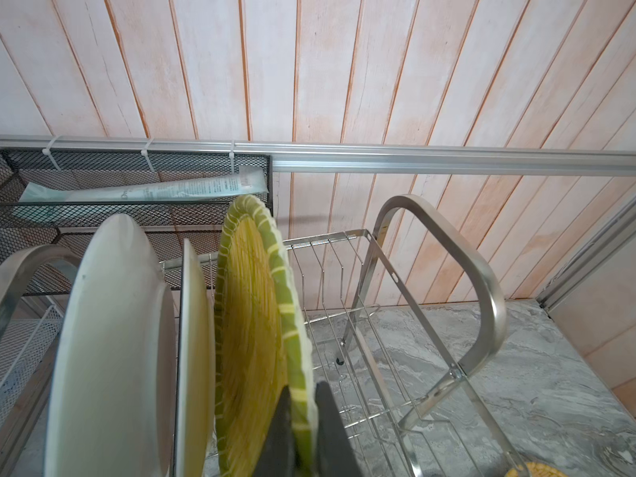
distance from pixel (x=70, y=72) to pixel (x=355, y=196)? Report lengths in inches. about 16.4 in
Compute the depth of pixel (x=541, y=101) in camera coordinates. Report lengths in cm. about 41.9 cm
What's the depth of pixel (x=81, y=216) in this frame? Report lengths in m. about 0.266 m
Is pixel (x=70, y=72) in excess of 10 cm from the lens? yes
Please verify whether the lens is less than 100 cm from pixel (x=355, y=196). yes
